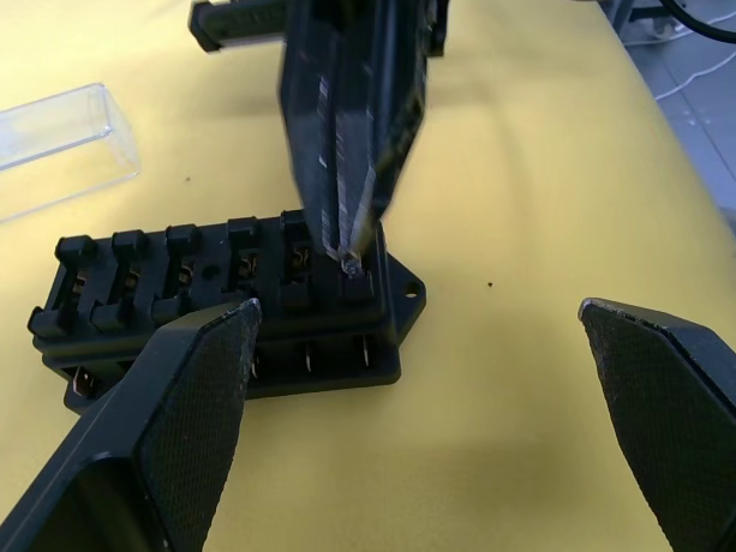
**Question:** Is the distance from the camera to pixel (325, 120) smaller than the distance from the camera to pixel (675, 385)?
(A) No
(B) Yes
**Answer:** A

**Question:** I want to know how far pixel (352, 457) is from the camera.
(A) 4.9 inches
(B) 1.6 inches
(C) 3.4 inches
(D) 2.3 inches
**Answer:** A

**Question:** Which one is closer to the lens, pixel (316, 156) or pixel (520, 22), in this image?
(A) pixel (520, 22)
(B) pixel (316, 156)
**Answer:** B

**Question:** Let me check the distance from pixel (675, 385) to the grey fuse near (348, 263).
(A) 2.5 inches
(B) 1.5 inches
(C) 0.8 inches
**Answer:** A

**Question:** What's the range from the camera to the grey fuse near (348, 263)?
(A) 7.6 inches
(B) 4.1 inches
**Answer:** B

**Question:** What's the distance from my viewpoint to pixel (472, 227)?
(A) 19.0 inches
(B) 13.2 inches
(C) 6.4 inches
(D) 9.2 inches
**Answer:** C

